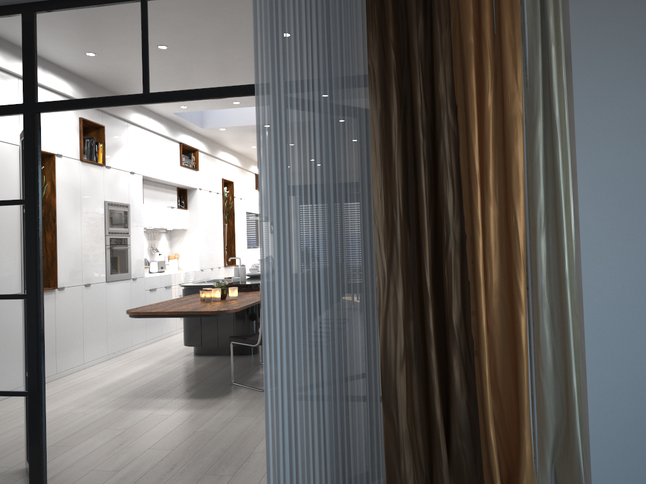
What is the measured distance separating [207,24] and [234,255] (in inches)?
354

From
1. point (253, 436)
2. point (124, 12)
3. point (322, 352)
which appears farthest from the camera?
point (253, 436)

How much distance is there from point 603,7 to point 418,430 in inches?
75.9

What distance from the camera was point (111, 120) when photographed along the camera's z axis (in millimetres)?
7135

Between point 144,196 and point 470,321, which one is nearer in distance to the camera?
point 470,321

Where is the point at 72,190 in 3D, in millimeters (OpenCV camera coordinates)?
(-2811, -413, 6286)

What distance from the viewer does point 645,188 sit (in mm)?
2307

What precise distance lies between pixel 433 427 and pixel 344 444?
1.42 ft

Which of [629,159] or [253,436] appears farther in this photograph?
[253,436]

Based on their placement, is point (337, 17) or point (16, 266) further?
point (16, 266)

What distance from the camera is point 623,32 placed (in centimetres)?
233

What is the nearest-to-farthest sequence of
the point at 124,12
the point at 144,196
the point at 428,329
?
1. the point at 428,329
2. the point at 124,12
3. the point at 144,196

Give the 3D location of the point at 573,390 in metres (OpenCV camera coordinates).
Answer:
(0.98, 0.64, 2.19)

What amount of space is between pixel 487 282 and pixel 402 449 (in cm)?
76

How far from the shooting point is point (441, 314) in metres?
2.33

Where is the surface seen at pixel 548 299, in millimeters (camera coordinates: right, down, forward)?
(918, 292, 2277)

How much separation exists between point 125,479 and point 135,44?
8.06 feet

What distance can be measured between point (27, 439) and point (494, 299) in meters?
2.54

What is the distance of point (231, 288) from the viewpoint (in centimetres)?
571

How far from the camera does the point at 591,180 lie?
2.34 m

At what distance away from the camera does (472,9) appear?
7.82ft

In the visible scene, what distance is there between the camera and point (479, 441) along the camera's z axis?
2282 millimetres

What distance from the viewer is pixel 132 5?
296cm
